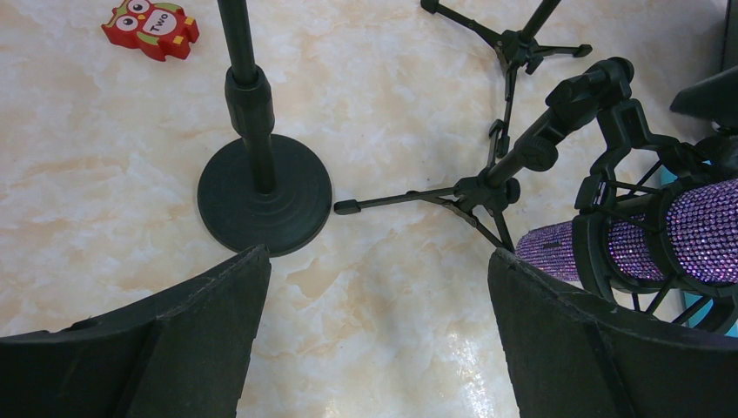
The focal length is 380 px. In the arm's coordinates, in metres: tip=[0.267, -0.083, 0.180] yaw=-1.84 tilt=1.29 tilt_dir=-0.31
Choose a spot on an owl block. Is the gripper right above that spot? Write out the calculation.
Owl block: at (150, 26)
Spot straight below the gripper: (339, 317)
Error right in the image ≈ -0.189 m
Error up in the image ≈ 0.249 m
Image right, in the arm's axes = (cos(yaw), sin(yaw)) = (cos(-1.84), sin(-1.84)) = (-0.266, -0.964)
Image up, in the arm's axes = (-sin(yaw), cos(yaw)) = (0.964, -0.266)
Move = error right × image right + error up × image up = -0.189 × (-0.266, -0.964) + 0.249 × (0.964, -0.266) = (0.290, 0.116) m
Goal = tip + move = (0.267, -0.083) + (0.290, 0.116) = (0.557, 0.033) m
Distance to move = √(0.290² + 0.116²) = 0.312 m
Lined up (within 0.02 m)? 0.312 ≥ 0.02, so no
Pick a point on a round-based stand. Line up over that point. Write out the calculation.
Round-based stand: at (278, 219)
Spot straight below the gripper: (339, 317)
Error right in the image ≈ -0.055 m
Error up in the image ≈ 0.072 m
Image right, in the arm's axes = (cos(yaw), sin(yaw)) = (cos(-1.84), sin(-1.84)) = (-0.266, -0.964)
Image up, in the arm's axes = (-sin(yaw), cos(yaw)) = (0.964, -0.266)
Move = error right × image right + error up × image up = -0.055 × (-0.266, -0.964) + 0.072 × (0.964, -0.266) = (0.084, 0.034) m
Goal = tip + move = (0.267, -0.083) + (0.084, 0.034) = (0.351, -0.049) m
Distance to move = √(0.084² + 0.034²) = 0.091 m
Lined up to begin with (within 0.02 m)? 0.091 ≥ 0.02, so no
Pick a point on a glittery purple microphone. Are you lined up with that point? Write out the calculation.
Glittery purple microphone: at (703, 211)
Spot straight below the gripper: (339, 317)
Error right in the image ≈ 0.132 m
Error up in the image ≈ 0.019 m
Image right, in the arm's axes = (cos(yaw), sin(yaw)) = (cos(-1.84), sin(-1.84)) = (-0.266, -0.964)
Image up, in the arm's axes = (-sin(yaw), cos(yaw)) = (0.964, -0.266)
Move = error right × image right + error up × image up = 0.132 × (-0.266, -0.964) + 0.019 × (0.964, -0.266) = (-0.017, -0.132) m
Goal = tip + move = (0.267, -0.083) + (-0.017, -0.132) = (0.250, -0.215) m
Distance to move = √((-0.017)² + (-0.132)²) = 0.133 m
Lined up (within 0.02 m)? 0.133 ≥ 0.02, so no
